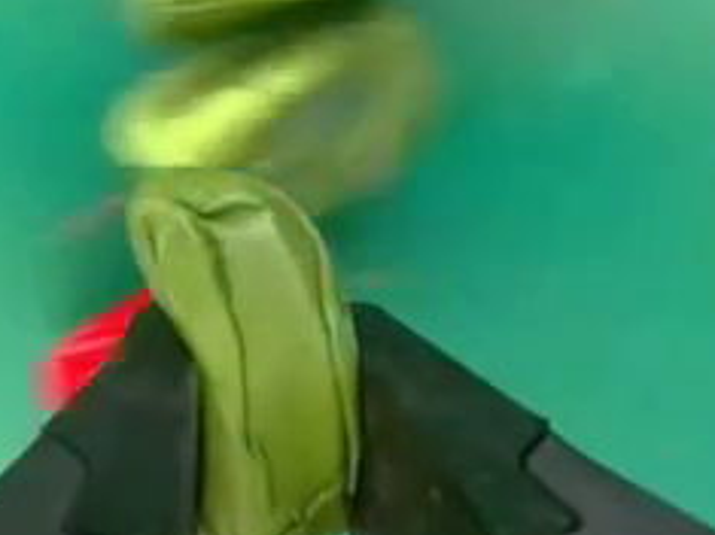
From where this photo was taken, how far away is the green pepper seen at (251,348)?
(A) 4.4 cm (B) 8.7 cm
(B) 8.7 cm
For this image, is the camera closer to the spot at (390,475) or not, when compared with the spot at (610,512)?
(A) No (B) Yes
(A) No
Find the distance between the spot at (454,259) and the camera.
(A) 27.9 cm (B) 15.1 cm (C) 51.4 cm (D) 8.2 cm
(B) 15.1 cm
Camera distance of the spot at (324,44)?
(A) 8.6 cm (B) 4.3 cm (C) 6.0 cm (D) 12.2 cm
(D) 12.2 cm
